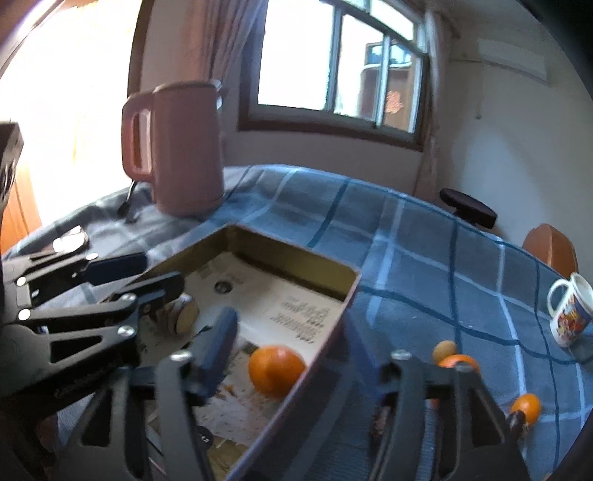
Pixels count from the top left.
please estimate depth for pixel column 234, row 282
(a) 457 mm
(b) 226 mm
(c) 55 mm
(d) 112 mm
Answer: (b) 226 mm
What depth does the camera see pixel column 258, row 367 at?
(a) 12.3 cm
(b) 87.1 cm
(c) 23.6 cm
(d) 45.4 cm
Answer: (a) 12.3 cm
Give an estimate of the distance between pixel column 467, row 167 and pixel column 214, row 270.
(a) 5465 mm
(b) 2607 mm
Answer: (b) 2607 mm
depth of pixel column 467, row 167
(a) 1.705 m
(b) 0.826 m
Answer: (a) 1.705 m
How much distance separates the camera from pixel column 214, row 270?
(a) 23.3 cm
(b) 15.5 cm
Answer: (a) 23.3 cm
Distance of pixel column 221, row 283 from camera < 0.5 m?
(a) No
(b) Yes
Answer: (b) Yes
